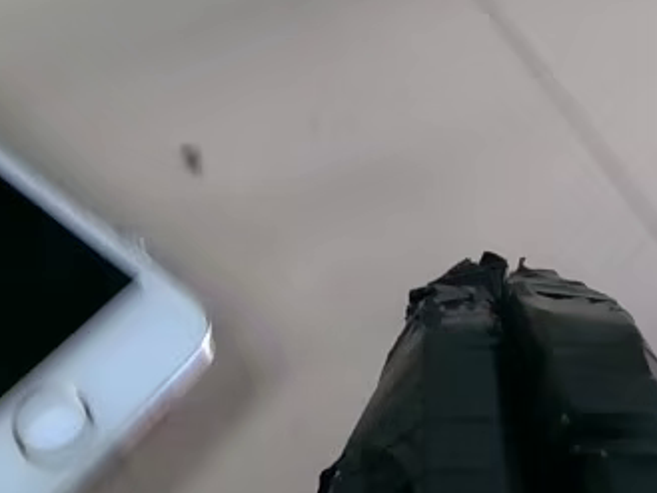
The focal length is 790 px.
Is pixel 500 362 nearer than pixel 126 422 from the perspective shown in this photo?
Yes

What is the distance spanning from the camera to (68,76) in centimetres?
15.9

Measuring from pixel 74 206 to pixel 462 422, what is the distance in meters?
0.104

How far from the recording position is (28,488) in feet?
0.397

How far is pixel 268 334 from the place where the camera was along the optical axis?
0.449 feet

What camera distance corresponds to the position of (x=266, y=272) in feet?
0.468

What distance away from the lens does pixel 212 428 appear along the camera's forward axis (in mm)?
129

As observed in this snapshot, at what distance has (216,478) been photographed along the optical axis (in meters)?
0.125

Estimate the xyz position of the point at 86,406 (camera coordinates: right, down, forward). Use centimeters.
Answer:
(-3.7, 2.5, 12.7)

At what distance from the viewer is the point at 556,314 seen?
7.5cm

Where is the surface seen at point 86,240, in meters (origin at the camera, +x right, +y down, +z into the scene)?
(-0.042, -0.001, 0.145)

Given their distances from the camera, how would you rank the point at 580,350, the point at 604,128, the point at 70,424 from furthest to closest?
the point at 604,128
the point at 70,424
the point at 580,350

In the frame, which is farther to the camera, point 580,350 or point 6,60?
point 6,60

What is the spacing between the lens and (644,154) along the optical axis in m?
0.174

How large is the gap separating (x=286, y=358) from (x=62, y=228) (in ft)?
0.153

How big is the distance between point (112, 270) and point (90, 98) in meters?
0.037

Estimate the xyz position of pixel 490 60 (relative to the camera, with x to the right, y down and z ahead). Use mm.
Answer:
(38, -44, 182)

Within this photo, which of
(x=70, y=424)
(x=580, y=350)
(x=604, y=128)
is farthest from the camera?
(x=604, y=128)

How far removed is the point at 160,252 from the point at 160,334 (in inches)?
0.60

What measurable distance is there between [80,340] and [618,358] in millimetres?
92

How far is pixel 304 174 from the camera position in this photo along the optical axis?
6.19 inches

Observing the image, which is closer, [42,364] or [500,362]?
[500,362]

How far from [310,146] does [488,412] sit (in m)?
0.104
